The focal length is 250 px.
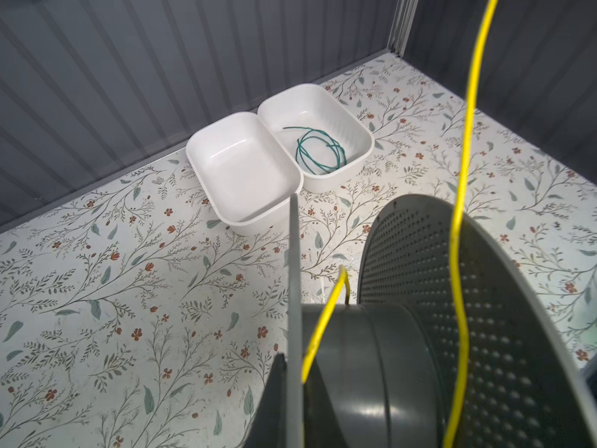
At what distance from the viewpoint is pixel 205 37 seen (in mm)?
496

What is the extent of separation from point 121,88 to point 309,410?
0.609 m

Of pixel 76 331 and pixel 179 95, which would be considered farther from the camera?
pixel 179 95

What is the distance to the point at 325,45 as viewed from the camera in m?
0.658

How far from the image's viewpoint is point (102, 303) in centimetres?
41.3

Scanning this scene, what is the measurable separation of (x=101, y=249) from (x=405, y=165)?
0.615 m

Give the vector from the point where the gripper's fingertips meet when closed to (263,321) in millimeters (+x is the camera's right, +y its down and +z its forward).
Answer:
(-52, 91, 297)

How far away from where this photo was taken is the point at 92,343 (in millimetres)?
384

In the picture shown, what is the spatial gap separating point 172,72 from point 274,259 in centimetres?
41.3

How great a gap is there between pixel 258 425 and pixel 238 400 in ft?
1.111

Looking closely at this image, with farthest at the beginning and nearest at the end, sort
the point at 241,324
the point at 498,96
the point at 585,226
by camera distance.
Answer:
1. the point at 498,96
2. the point at 585,226
3. the point at 241,324

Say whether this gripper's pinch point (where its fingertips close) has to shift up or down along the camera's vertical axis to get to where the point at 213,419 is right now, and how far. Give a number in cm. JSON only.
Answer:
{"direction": "down", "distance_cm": 19.3}

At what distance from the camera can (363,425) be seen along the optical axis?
0.342 ft

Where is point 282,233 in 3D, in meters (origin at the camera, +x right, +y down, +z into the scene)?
(-0.030, 0.016, 0.465)

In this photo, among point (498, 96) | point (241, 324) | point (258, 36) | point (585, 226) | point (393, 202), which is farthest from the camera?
point (498, 96)

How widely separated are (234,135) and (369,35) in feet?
1.602

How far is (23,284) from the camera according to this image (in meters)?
0.434

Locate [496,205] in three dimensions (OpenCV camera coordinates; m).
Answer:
(0.366, -0.033, 0.473)

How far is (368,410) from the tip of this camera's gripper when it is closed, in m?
0.040

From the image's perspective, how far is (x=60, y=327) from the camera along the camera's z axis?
0.397m

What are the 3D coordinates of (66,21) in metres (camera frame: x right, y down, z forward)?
(-0.357, -0.292, 0.380)

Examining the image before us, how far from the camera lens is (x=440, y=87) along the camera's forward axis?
0.644m

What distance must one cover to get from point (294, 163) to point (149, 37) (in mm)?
338

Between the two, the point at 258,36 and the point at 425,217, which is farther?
the point at 258,36

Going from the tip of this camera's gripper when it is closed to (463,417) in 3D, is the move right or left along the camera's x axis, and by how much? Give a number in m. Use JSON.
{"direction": "right", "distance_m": 0.069}

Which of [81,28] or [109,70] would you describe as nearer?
[81,28]

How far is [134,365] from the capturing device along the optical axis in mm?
367
